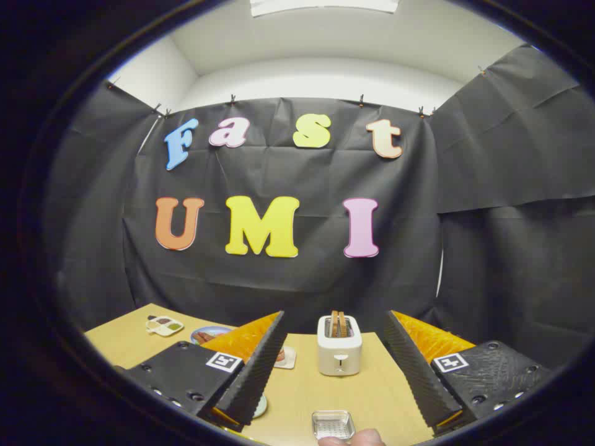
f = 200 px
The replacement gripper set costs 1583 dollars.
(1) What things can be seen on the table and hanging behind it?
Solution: Toaster, metal tray, plate, colourful letters, black curtain
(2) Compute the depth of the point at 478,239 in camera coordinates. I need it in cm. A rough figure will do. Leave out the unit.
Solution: 54
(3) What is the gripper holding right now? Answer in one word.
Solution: Nothing
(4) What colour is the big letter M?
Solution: Yellow
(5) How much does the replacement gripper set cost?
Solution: The replacement gripper set costs 1583 dollars.
